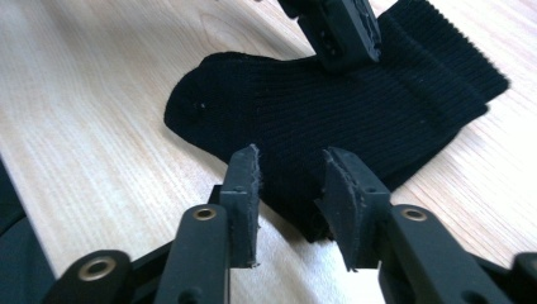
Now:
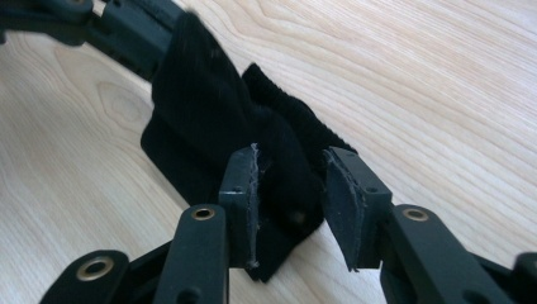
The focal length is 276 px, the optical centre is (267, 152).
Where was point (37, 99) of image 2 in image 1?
[136, 14]
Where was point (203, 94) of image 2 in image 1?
moved
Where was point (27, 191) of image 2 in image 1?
[125, 97]
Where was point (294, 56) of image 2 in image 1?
hidden
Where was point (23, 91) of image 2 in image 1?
[122, 4]
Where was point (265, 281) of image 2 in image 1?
hidden
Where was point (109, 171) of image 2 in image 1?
hidden
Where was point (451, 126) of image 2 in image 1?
out of view
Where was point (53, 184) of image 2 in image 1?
[154, 96]
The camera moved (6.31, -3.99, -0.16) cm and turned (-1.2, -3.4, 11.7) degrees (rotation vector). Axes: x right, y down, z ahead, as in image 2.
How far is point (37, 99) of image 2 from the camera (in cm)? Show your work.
In image 1: (136, 14)
Lens distortion: small
Without the rotation = (136, 14) rotated by (1.2, 3.4, -11.7) degrees = (129, 38)
Shift in x = 129 − 37 = 92 px
Pixels from centre = 129 − 267 = -138 px
Depth = (focal length × move right − pixels from centre × move ahead) / shift = (276 × 6.31 − (-138) × (-0.16)) / 92 = (1741.56 − 22.08) / 92 = 1719.48 / 92 = 18.7 cm
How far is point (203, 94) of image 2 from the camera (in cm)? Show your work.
In image 1: it moved, so can't triangulate
Depth by eye ≈ 9.3 cm
